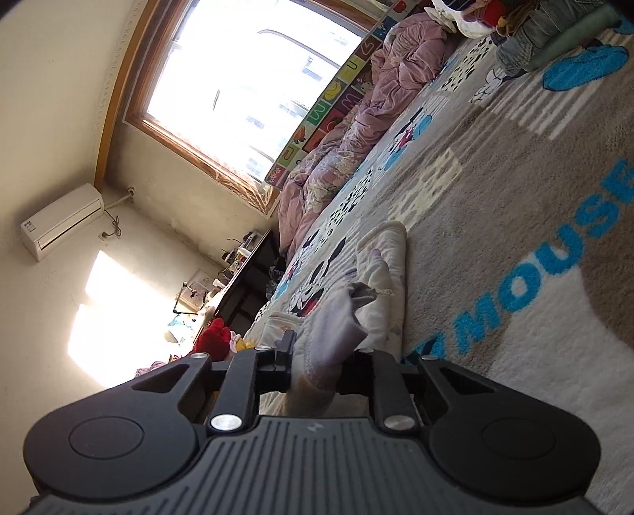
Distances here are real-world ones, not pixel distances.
Query: Say how far pixel column 221, row 405 is from pixel column 188, row 205. Reply in plain English.
Result: approx 2.47 metres
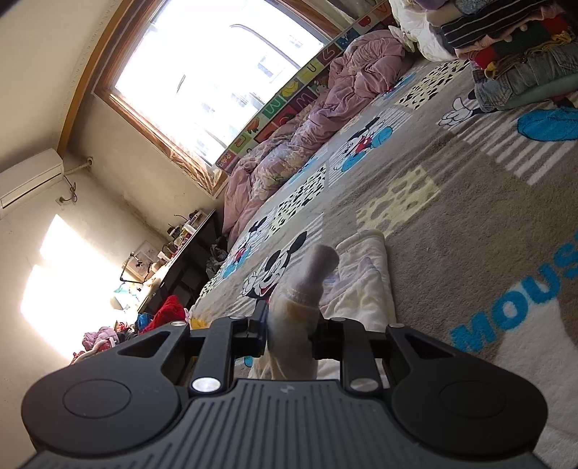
Query: Say how far pixel column 477, row 251 is from pixel column 273, row 49. Reply in plain English.
Result: approx 1.75 metres
